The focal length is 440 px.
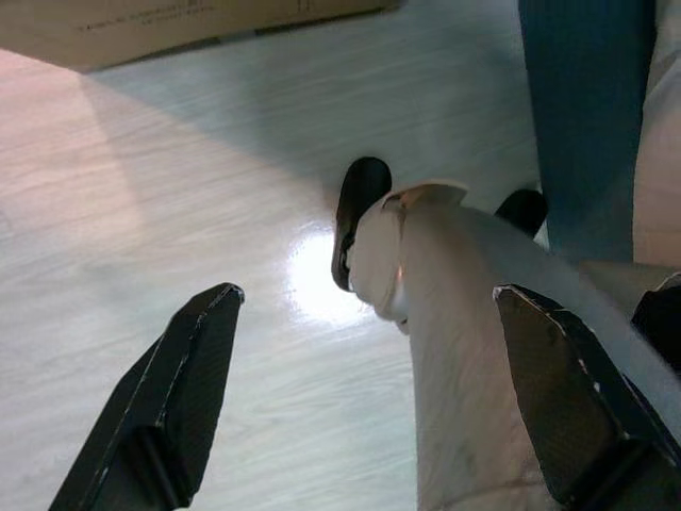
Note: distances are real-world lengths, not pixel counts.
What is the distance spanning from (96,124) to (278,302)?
339 millimetres

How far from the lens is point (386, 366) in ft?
2.266

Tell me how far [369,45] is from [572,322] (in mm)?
564

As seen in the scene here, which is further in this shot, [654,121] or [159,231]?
[159,231]

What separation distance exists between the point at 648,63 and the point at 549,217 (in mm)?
267

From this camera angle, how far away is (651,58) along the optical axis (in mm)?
424

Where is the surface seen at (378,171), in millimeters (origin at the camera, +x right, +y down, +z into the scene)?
(47, -113, 593)

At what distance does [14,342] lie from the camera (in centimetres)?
60.3

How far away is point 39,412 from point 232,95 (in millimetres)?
530

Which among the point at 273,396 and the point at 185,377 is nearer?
the point at 185,377

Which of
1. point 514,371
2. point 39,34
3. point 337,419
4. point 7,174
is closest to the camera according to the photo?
point 514,371

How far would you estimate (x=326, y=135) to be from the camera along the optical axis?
58.9 cm

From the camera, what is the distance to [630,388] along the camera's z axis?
74mm

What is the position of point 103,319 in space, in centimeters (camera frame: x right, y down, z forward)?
(-33.8, 9.3, 60.7)

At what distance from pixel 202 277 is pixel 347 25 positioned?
0.391 meters

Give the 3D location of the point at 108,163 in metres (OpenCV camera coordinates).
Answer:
(-0.313, -0.121, 0.572)

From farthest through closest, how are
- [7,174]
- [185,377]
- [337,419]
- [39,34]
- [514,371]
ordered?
[337,419], [7,174], [39,34], [514,371], [185,377]

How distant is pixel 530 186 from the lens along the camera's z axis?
637mm

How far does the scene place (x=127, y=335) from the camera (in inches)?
24.06

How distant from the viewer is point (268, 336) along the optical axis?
2.131ft

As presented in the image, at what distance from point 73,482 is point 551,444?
81mm

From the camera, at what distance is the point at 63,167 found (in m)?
0.568

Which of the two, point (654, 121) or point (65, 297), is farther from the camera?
point (65, 297)
